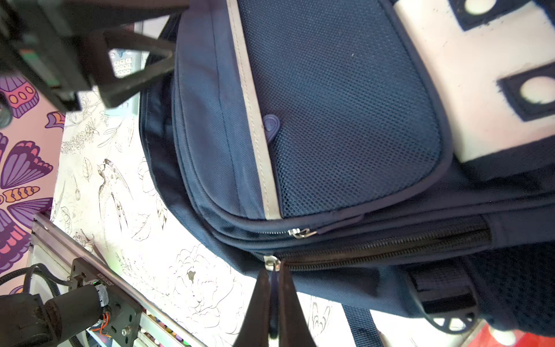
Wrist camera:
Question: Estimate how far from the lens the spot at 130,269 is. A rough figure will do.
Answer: 33 centimetres from the camera.

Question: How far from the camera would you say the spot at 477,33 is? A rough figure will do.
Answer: Close to 10 centimetres.

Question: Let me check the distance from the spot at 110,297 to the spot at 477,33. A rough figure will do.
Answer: My estimate is 52 centimetres.

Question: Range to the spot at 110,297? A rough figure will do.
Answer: About 33 centimetres from the camera.

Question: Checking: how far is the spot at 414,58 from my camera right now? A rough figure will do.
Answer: Somewhere near 11 centimetres.

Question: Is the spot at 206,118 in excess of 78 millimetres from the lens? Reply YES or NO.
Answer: YES

